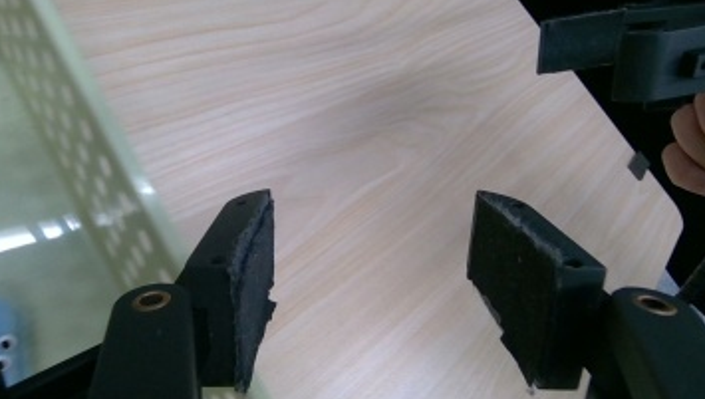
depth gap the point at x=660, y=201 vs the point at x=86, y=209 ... 32 cm
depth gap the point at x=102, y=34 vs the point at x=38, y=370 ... 7 cm
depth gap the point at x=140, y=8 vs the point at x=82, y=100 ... 12 cm
